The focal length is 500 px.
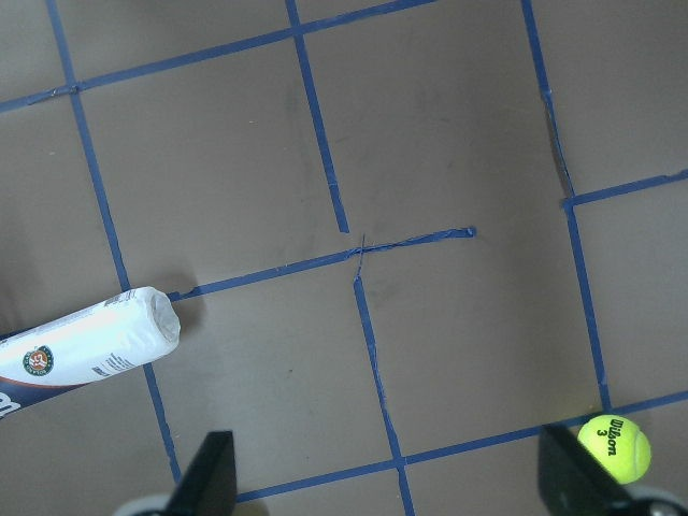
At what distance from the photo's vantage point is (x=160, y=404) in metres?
0.553

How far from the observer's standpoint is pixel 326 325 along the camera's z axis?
544 millimetres

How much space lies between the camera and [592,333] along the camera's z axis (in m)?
0.545

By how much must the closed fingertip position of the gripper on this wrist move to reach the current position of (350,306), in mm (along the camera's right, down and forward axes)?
(-6, -6, 381)

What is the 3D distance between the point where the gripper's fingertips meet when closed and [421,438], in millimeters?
427

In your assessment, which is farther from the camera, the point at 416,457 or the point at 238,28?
the point at 416,457

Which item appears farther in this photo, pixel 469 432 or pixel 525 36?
pixel 469 432

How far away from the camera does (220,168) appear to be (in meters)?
0.528

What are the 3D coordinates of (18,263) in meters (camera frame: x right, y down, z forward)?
(-0.353, 0.005, 0.538)

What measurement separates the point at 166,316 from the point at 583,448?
17.61 inches

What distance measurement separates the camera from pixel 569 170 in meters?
0.527

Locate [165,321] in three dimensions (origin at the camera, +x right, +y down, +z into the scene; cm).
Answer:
(-18.1, 6.2, 50.0)

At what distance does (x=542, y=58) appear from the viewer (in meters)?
0.516

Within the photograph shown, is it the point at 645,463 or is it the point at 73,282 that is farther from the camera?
the point at 73,282

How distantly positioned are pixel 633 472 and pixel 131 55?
66.0 cm

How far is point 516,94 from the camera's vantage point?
520 millimetres

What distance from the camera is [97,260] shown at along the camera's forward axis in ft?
1.763

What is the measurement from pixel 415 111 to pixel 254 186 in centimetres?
18.7

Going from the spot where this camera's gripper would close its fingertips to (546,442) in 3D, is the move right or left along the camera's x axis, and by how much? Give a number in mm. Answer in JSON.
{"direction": "right", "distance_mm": 44}

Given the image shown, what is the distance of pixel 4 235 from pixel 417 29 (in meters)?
0.490

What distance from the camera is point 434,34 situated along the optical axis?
51.4cm

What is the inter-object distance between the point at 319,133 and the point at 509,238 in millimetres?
230

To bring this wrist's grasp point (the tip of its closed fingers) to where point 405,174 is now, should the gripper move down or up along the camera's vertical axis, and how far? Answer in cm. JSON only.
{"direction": "up", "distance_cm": 14.8}

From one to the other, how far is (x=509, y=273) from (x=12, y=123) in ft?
1.808

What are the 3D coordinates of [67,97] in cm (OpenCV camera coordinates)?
(-29.1, -17.0, 52.1)
